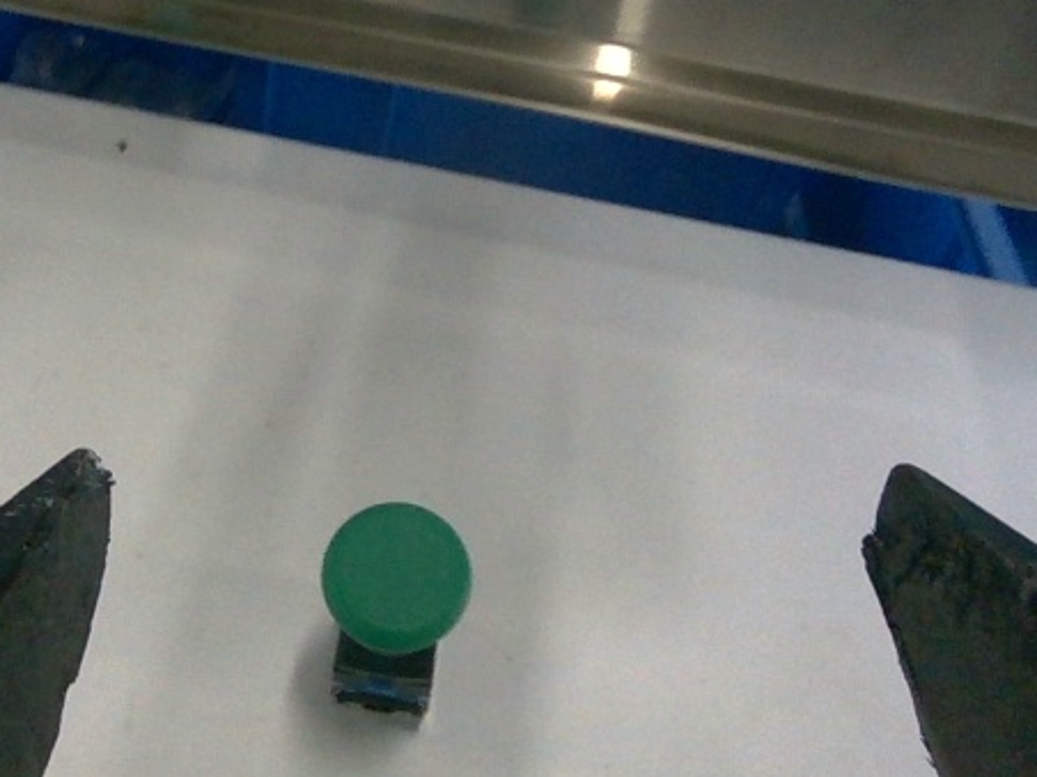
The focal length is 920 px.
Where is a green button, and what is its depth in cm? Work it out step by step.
Pixel: (395, 567)
Edges: (395, 503), (395, 654)
Span in pixels = 654 − 503 = 151 px
True span ≈ 3.7 cm
Distance = focal length × true span ÷ span in pixels = 920 × 3.7 ÷ 151 = 22.5 cm
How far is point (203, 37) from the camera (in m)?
0.35
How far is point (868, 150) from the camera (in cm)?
33.2
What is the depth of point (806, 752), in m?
0.28
